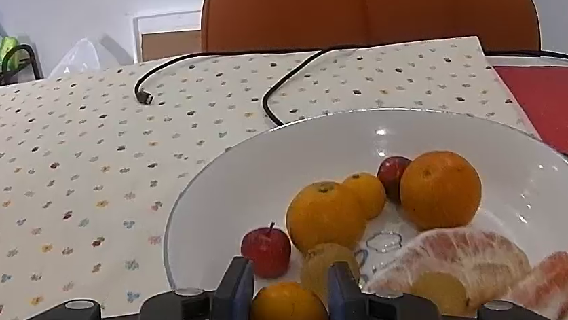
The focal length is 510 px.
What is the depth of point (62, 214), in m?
0.310
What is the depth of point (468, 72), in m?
0.464
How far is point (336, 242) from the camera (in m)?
0.232
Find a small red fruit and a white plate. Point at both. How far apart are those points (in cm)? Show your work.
Small red fruit: at (266, 247), depth ≈ 23.2 cm
White plate: at (541, 202), depth ≈ 23.9 cm
Difference across the image ≈ 14.1 cm
Depth difference = 23.9 - 23.2 = 0.7 cm
Total distance = √(difference across the image² + depth difference²) = √(14.1² + 0.7²) = 14.1 cm
